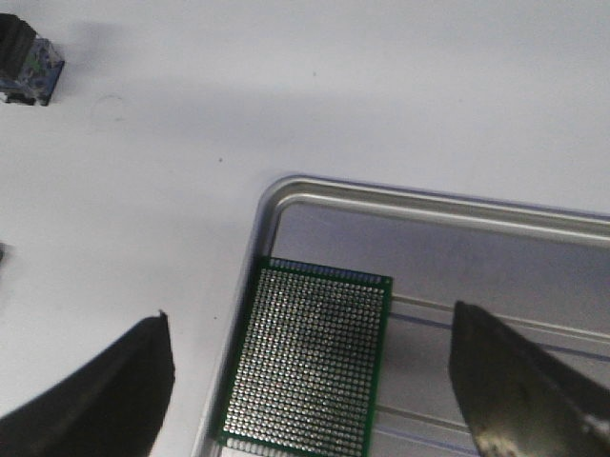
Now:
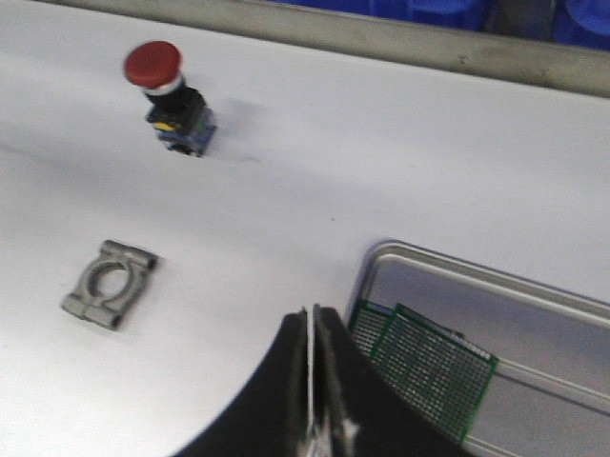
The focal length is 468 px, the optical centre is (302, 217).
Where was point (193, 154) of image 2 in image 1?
[38, 103]
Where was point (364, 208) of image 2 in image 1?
[258, 138]
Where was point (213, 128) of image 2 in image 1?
[61, 64]
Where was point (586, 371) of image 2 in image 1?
[550, 305]
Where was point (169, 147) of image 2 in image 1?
[5, 99]
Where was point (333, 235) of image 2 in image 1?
[221, 181]
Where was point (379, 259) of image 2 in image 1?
[282, 202]
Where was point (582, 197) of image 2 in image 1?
[530, 78]
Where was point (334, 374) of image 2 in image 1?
on the gripper
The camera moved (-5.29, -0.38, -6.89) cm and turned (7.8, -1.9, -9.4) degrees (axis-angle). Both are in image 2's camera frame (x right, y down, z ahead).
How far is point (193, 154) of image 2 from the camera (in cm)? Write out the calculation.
Same point in image 1: (38, 103)
Lens distortion: small
Corrected for the turn = (38, 103) rotated by (-7.8, 1.9, 9.4) degrees = (81, 132)
Disparity in x = 81 − 193 = -112 px
Pixels from centre = 81 − 302 = -221 px
Depth = (focal length × move right − pixels from centre × move ahead) / disparity = (468 × (-5.29) − (-221) × (-6.89)) / (-112) = (-2475.72 − 1522.69) / (-112) = -3998.41 / (-112) = 35.7 cm
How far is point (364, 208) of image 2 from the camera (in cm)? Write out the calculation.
Same point in image 1: (258, 138)
Lens distortion: small
Corrected for the turn = (258, 138) rotated by (-7.8, 1.9, 9.4) degrees = (282, 198)
Disparity in x = 282 − 364 = -82 px
Pixels from centre = 282 − 302 = -20 px
Depth = (focal length × move right − pixels from centre × move ahead) / disparity = (468 × (-5.29) − (-20) × (-6.89)) / (-82) = (-2475.72 − 137.8) / (-82) = -2613.52 / (-82) = 31.9 cm
